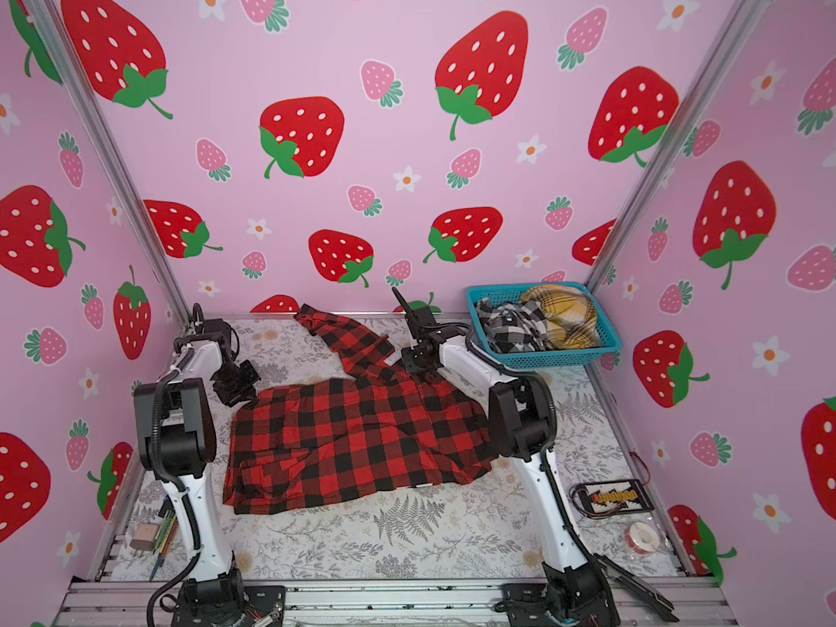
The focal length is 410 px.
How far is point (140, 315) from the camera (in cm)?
102.9
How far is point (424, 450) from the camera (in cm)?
92.0
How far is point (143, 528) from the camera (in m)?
0.830
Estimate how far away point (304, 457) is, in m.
0.928
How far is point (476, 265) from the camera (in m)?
1.133
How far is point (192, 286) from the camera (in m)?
1.187
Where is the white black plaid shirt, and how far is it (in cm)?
(514, 327), 106.3 cm
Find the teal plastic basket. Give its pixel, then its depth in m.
(534, 322), 1.102 m
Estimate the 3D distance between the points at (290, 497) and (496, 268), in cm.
81.0
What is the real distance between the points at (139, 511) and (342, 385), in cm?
52.3
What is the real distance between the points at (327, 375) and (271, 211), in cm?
44.1
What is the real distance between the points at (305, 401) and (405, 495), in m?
0.334
